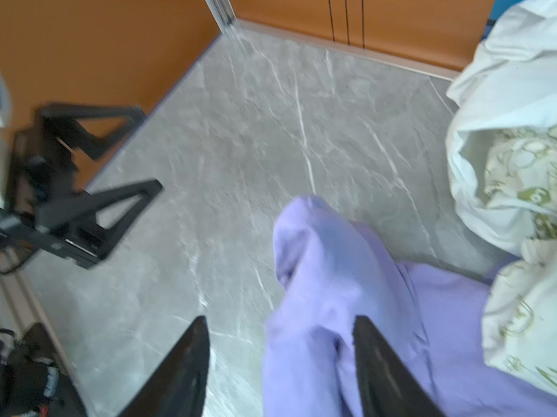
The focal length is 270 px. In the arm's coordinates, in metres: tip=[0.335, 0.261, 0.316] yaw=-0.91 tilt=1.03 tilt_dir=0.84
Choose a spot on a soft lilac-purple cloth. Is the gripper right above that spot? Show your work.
Soft lilac-purple cloth: pixel (422, 299)
Spot straight below the gripper: (346, 343)
Gap right in the picture ≈ 0.095 m
Gap up in the picture ≈ 0.041 m
Picture right, in the arm's axes = (cos(yaw), sin(yaw)) = (cos(-0.91), sin(-0.91)) = (0.614, -0.790)
Picture up, in the arm's axes = (-sin(yaw), cos(yaw)) = (0.790, 0.614)
Move = gap right * picture right + gap up * picture up = 0.095 * (0.614, -0.790) + 0.041 * (0.790, 0.614) = (0.091, -0.050) m
New position = tip + move = (0.335, 0.261) + (0.091, -0.050) = (0.426, 0.211) m
Distance to move = sqrt(0.091^2 + (-0.050)^2) = 0.104 m
Lined up (within 0.02 m)? 0.104 >= 0.02, so no
